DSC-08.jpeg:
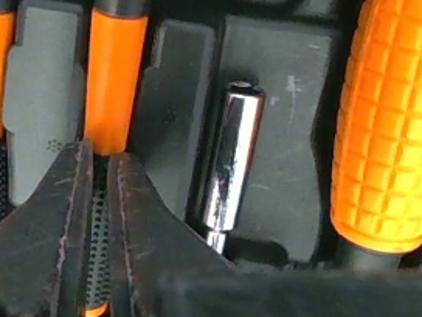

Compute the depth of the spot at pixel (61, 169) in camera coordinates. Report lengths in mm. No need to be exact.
Roughly 124 millimetres

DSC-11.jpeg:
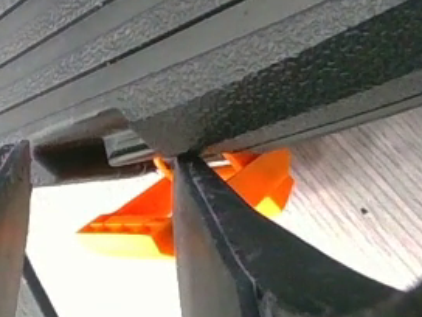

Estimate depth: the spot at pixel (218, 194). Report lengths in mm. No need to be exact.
Roughly 115 millimetres

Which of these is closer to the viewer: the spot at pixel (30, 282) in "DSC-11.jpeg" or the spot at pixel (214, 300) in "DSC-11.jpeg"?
The spot at pixel (214, 300) in "DSC-11.jpeg"

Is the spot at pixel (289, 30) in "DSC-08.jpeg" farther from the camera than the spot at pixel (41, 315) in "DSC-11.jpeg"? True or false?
False

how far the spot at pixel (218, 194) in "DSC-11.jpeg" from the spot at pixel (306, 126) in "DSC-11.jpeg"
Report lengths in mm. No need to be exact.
Roughly 20 millimetres

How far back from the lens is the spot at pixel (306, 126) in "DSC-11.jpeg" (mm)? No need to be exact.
Roughly 120 millimetres

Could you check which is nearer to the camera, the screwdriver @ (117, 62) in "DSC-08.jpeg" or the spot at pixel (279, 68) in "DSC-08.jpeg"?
The screwdriver @ (117, 62) in "DSC-08.jpeg"

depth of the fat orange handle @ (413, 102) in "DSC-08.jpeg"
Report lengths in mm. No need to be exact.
Roughly 137 millimetres

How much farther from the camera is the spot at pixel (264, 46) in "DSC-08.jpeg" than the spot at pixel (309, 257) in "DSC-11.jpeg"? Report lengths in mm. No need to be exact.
60 millimetres

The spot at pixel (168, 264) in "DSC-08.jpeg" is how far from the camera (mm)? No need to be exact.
Roughly 85 millimetres

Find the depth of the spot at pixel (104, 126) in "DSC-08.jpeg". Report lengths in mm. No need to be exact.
Roughly 138 millimetres

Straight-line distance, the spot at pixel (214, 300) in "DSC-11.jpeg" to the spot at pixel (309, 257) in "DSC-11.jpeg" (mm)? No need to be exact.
Roughly 13 millimetres

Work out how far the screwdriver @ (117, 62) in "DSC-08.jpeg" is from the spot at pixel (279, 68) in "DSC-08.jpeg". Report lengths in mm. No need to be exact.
Roughly 40 millimetres

